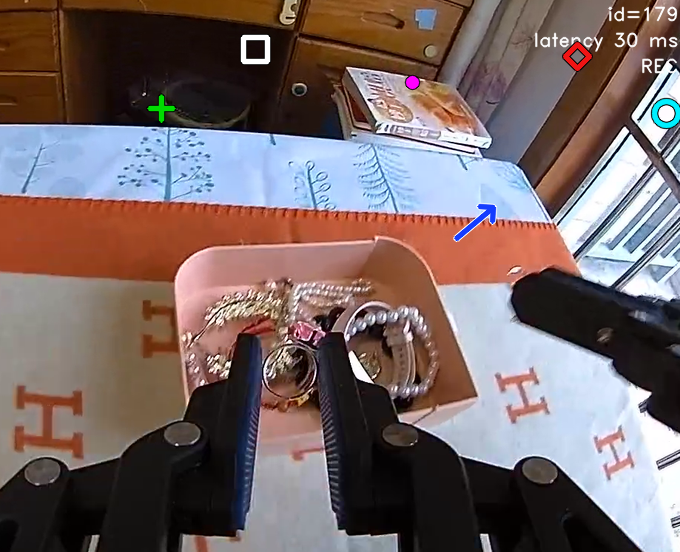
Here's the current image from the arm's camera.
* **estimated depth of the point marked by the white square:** 108 centimetres.
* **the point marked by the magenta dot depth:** 81 centimetres.
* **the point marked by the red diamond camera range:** 73 centimetres.
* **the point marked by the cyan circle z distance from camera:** 75 centimetres.
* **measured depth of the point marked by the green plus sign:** 104 centimetres.
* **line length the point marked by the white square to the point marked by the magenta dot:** 51 centimetres.
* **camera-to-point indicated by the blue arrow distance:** 48 centimetres.
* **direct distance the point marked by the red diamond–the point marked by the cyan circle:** 26 centimetres.
